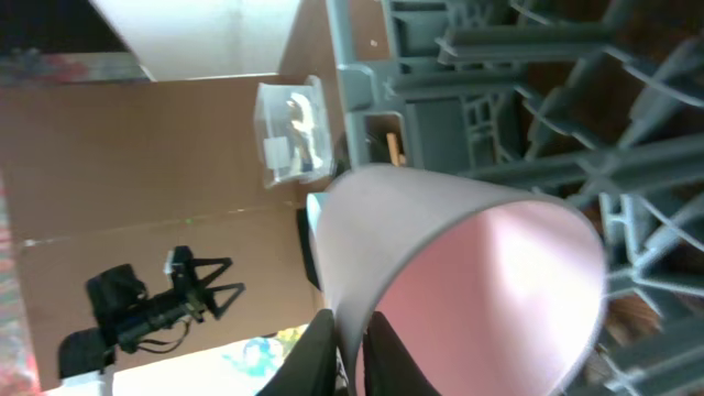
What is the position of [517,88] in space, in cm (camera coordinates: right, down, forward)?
(9.6, -6.2, 20.2)

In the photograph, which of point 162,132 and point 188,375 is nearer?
point 162,132

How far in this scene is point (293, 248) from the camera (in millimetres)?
1159

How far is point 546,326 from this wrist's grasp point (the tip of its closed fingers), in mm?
77

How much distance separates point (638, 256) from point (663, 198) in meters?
0.028

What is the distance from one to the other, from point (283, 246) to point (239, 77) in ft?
1.822

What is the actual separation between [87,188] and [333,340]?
1.182 meters

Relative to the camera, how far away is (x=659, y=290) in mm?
151

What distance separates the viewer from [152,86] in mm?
1052

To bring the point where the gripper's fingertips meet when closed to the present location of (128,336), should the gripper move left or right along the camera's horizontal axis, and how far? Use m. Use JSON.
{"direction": "left", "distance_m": 0.359}

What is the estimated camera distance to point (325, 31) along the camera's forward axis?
0.591m

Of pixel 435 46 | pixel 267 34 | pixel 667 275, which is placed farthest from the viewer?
pixel 267 34

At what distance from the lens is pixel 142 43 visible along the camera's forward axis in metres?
0.806

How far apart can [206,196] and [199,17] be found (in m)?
0.535

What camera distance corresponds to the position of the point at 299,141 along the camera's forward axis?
2.605ft

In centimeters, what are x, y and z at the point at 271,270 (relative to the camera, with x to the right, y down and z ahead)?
(-24.8, 23.3, 114.0)

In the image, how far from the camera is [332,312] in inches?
3.70

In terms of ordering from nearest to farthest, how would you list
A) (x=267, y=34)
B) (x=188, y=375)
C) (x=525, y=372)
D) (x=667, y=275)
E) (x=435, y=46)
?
(x=525, y=372) → (x=667, y=275) → (x=435, y=46) → (x=267, y=34) → (x=188, y=375)

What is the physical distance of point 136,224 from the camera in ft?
3.407

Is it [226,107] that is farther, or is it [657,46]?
[226,107]

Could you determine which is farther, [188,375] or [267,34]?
[188,375]

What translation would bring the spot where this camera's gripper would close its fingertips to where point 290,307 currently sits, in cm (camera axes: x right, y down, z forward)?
(-18.8, 32.3, 106.2)

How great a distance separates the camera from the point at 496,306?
0.143 metres

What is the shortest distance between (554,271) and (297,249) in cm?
107.6

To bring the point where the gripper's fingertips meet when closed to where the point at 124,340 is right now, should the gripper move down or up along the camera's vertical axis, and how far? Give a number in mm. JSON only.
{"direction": "down", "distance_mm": 198}

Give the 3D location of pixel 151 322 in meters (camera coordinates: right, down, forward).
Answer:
(-0.329, 0.209, 0.589)

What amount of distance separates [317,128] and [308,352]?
65.5cm
